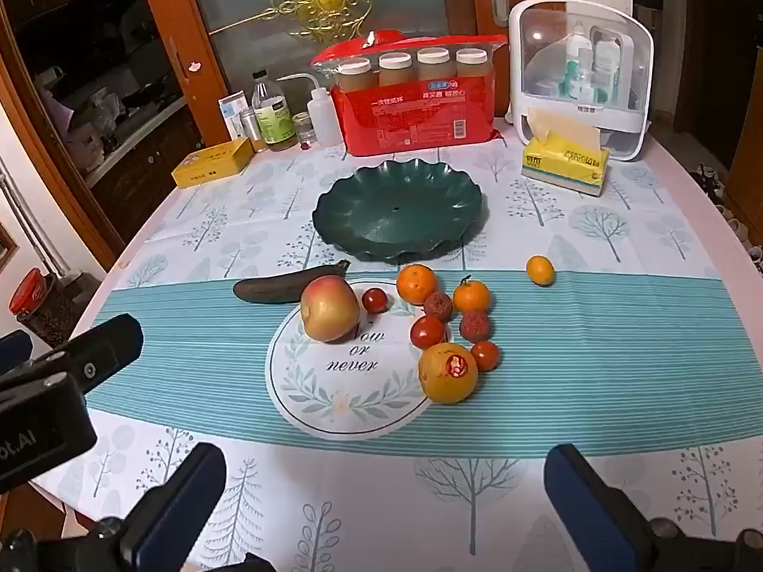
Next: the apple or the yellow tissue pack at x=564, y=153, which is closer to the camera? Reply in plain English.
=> Going with the apple.
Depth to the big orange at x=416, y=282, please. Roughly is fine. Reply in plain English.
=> It's roughly 399 mm from the lens.
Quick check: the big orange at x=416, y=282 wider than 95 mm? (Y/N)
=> N
